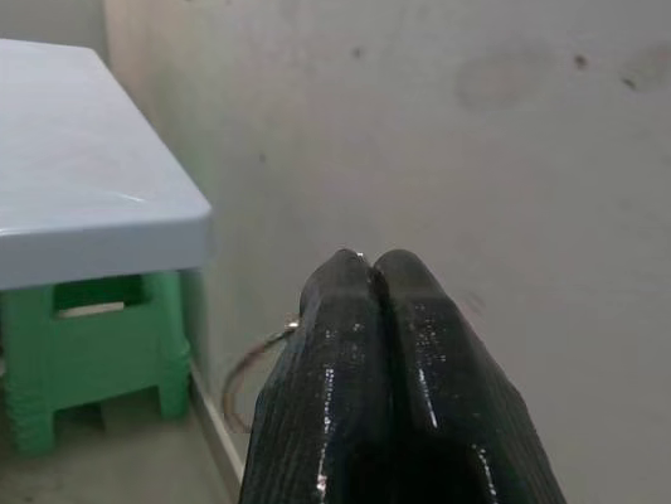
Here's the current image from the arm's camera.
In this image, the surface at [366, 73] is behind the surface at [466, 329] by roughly 16.7 inches.
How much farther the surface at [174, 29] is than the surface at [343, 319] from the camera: 36.4 inches.
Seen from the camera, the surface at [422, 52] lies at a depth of 16.8 inches.
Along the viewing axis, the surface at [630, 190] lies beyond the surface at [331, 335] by 9.0 inches.
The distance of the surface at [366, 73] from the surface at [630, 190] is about 11.1 inches.
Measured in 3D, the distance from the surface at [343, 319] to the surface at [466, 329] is 0.7 inches.
